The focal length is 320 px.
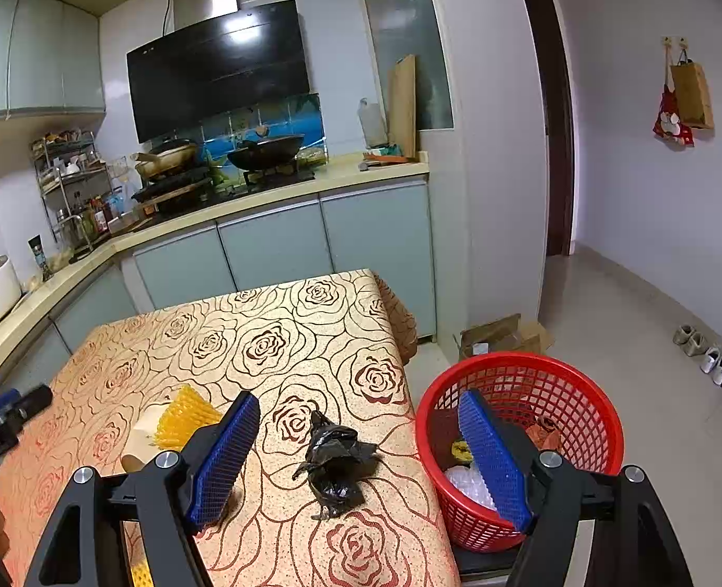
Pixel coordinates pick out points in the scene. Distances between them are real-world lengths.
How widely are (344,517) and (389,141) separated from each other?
135.1 cm

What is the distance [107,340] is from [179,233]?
0.579 metres

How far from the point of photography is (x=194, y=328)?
0.481 m

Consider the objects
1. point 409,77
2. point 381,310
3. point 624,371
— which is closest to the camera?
point 381,310

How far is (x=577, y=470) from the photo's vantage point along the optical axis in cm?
6.1

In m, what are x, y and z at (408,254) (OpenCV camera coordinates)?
(0.175, -0.146, 1.183)

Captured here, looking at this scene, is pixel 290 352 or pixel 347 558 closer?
pixel 347 558

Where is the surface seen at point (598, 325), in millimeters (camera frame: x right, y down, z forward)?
(1200, 140, 1292)

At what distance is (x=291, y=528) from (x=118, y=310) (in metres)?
1.102

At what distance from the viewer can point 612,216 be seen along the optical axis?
1.574m

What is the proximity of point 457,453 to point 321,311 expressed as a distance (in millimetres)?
271

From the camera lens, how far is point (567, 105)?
1524mm

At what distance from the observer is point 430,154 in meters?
0.983

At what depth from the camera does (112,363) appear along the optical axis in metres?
0.419

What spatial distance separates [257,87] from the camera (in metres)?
1.184

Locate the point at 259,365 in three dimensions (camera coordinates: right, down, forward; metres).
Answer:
(-0.124, 0.086, 0.373)

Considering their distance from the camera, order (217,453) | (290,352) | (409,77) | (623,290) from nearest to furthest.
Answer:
(217,453) < (290,352) < (409,77) < (623,290)

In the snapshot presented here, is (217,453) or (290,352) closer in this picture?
(217,453)

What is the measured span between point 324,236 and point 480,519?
100.8 centimetres

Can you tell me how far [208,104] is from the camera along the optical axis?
3.823ft

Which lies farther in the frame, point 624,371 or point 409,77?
point 624,371

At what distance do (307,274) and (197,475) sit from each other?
1.093 meters

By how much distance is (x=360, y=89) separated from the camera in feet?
4.427
